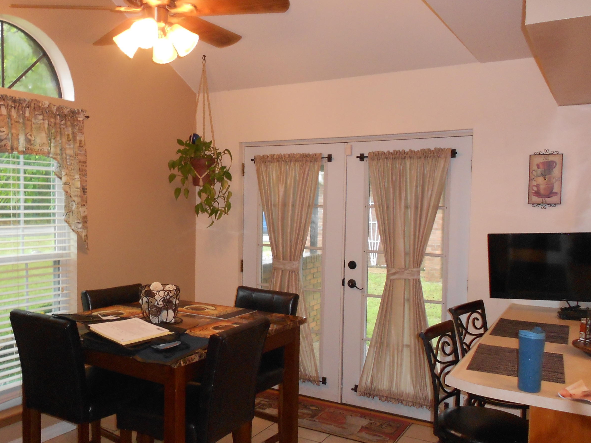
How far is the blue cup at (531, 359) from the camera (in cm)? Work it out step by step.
Endpoints: (533, 327), (532, 392)
True size ≈ 23.3 cm
Apparent size = sqrt((533 - 532)^2 + (392 - 327)^2) = 65 px
Focal length ≈ 560 px
Distance from the camera = focal length * true size / apparent size = 560 * 23.3 / 65 = 200.7 cm
